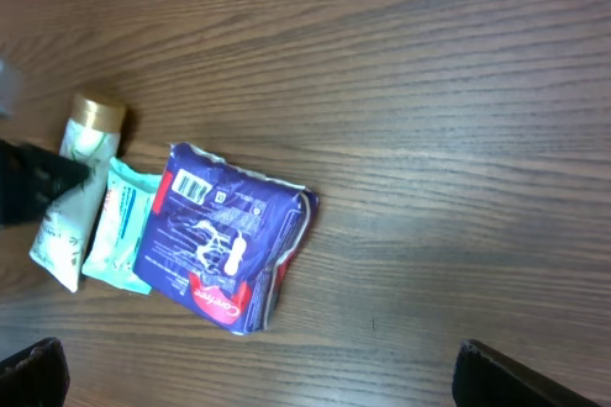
If I drag the purple packet at 232,216 straight away from the green packet at 131,185, which way does it move in the image, right or left?
Answer:
right
A hand reaching in from which edge of the photo is more likely to knock the green packet at 131,185, left or right?
Answer:
left
